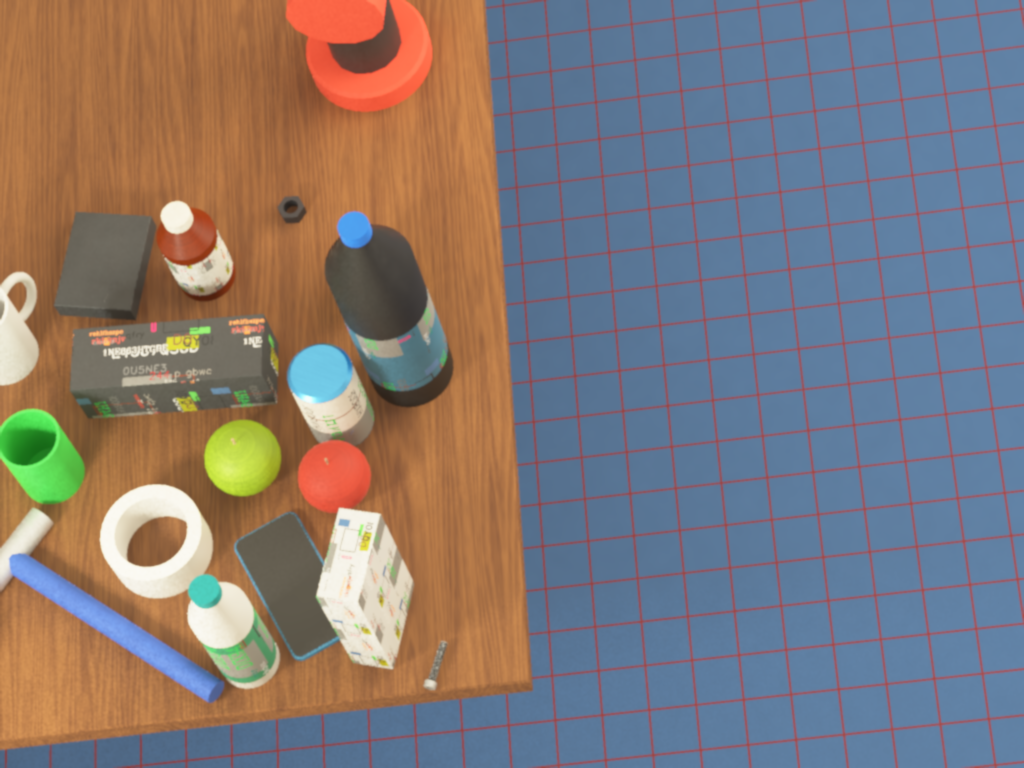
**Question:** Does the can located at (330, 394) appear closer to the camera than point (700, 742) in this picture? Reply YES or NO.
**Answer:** YES

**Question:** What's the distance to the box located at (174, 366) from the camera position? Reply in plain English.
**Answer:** I'd estimate 3.02 m.

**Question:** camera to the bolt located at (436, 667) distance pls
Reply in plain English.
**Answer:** 2.90 m, roughly.

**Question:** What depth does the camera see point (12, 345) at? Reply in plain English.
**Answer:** It's 3.06 m away.

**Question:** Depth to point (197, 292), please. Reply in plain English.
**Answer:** 3.11 m, roughly.

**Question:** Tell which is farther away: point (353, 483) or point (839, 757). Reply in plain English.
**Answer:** I think point (839, 757).

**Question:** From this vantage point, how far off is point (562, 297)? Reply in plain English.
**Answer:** Approximately 3.88 m.

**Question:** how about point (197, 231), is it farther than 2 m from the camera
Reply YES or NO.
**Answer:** YES

